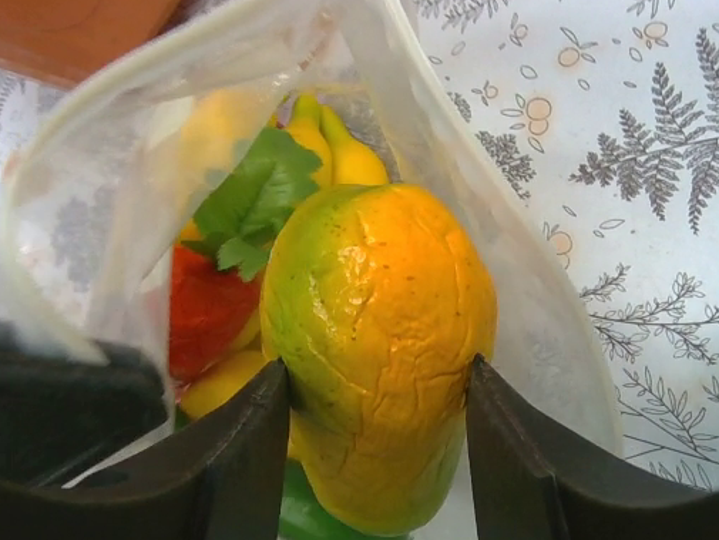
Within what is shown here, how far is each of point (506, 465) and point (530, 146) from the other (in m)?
0.18

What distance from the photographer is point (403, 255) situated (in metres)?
0.13

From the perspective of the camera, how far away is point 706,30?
210 mm

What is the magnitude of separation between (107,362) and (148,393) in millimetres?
11

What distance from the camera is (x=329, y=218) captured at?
13.9 centimetres

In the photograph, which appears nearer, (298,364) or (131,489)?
(131,489)

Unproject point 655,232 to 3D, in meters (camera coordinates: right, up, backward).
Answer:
(0.116, 0.014, -0.213)

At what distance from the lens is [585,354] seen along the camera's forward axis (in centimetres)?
19.2

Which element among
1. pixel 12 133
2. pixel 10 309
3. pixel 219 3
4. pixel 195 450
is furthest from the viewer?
pixel 12 133

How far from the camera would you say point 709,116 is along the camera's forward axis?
0.21 m

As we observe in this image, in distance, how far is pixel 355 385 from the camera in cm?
13.1

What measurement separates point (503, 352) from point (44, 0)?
305 mm

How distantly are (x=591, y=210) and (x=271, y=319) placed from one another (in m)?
0.15

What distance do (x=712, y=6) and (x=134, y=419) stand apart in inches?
9.53

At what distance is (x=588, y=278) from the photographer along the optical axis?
0.23m

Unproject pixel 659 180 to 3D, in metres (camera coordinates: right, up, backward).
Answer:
(0.117, 0.035, -0.214)

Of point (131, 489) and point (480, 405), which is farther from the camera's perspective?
point (480, 405)

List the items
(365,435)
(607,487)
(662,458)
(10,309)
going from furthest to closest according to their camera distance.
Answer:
(662,458) → (365,435) → (10,309) → (607,487)

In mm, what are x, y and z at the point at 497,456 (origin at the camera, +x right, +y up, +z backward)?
(25, -33, -97)

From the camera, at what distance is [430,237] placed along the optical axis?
0.445 feet

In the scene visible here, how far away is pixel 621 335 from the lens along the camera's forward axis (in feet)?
0.71

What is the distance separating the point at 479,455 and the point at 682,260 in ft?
0.46

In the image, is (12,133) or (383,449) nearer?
(383,449)
